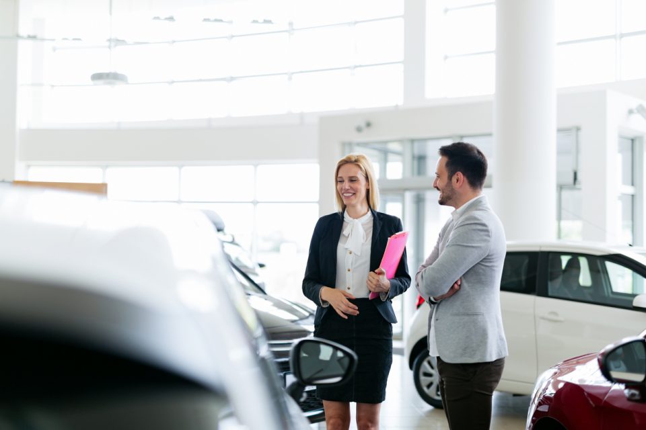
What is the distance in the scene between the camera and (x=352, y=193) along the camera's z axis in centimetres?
336

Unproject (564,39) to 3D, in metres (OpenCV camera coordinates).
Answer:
(4.96, -3.62, 15.49)

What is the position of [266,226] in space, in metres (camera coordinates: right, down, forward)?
(-1.37, 0.27, 18.39)

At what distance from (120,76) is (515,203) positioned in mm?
8232

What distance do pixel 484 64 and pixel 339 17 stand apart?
3751 mm

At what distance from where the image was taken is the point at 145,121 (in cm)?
1875

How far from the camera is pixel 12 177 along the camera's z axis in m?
18.5

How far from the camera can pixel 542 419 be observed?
2.87m

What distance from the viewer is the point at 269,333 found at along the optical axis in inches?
184

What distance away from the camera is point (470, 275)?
9.34 feet

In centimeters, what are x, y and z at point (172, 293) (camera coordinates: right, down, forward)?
(-23, 12, 115)

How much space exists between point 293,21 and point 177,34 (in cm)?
312

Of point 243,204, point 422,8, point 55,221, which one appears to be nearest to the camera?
point 55,221

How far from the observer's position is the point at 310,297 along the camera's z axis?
11.0 feet

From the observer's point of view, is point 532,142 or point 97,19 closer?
point 532,142

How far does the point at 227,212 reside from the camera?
1877 cm

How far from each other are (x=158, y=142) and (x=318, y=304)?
15.1m

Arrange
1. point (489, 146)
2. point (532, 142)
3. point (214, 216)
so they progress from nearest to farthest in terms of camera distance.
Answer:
1. point (214, 216)
2. point (532, 142)
3. point (489, 146)

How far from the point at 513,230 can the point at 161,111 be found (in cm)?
1239

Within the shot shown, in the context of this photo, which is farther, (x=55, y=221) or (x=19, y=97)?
(x=19, y=97)

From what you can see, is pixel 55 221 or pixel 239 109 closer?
pixel 55 221

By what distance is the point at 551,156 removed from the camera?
891 centimetres

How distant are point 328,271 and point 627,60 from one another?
13265 millimetres
